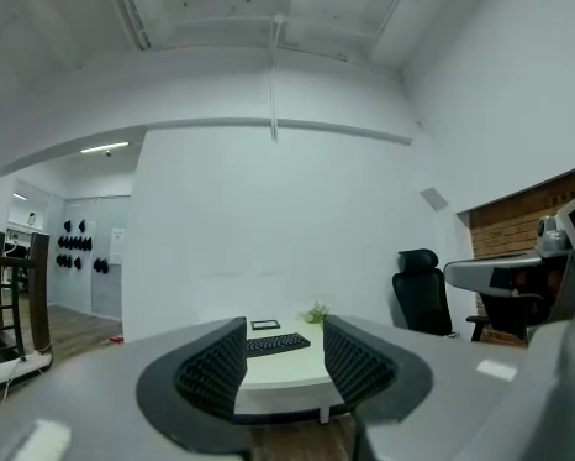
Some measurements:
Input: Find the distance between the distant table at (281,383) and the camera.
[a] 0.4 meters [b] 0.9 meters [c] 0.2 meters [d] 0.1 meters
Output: [a] 0.4 meters
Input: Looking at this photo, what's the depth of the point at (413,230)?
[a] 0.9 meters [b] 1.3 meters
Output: [b] 1.3 meters
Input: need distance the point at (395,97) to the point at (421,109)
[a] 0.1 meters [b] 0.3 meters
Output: [b] 0.3 meters
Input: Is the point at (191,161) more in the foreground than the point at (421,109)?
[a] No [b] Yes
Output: [b] Yes
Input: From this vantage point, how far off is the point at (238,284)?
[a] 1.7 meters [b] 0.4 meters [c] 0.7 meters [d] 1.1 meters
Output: [d] 1.1 meters
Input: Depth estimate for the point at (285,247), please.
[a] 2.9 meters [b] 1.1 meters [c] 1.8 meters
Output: [b] 1.1 meters
